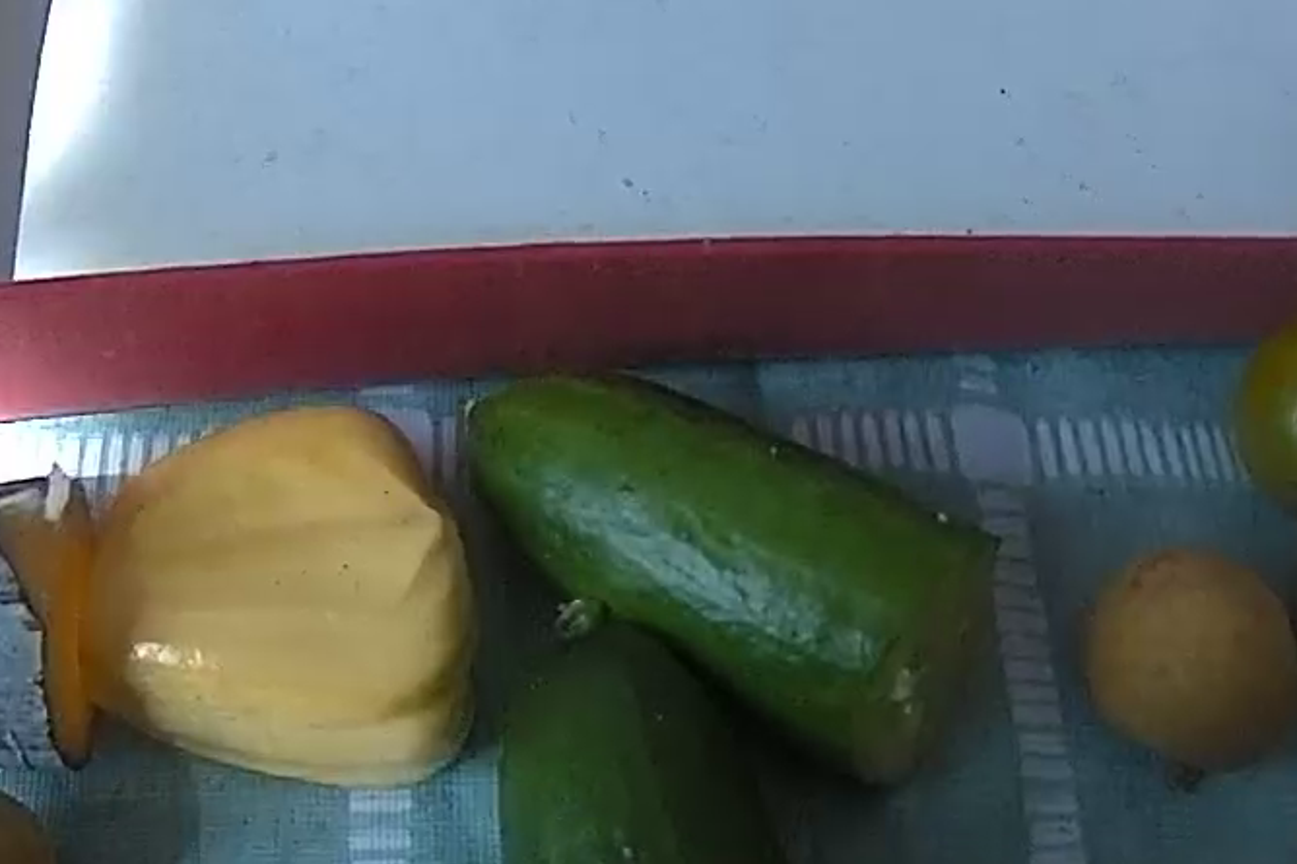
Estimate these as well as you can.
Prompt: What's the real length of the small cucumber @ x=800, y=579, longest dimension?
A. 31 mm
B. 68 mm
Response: B

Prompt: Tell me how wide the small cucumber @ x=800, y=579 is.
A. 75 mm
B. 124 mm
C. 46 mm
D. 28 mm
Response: D

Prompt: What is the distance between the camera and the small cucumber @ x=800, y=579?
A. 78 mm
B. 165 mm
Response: B

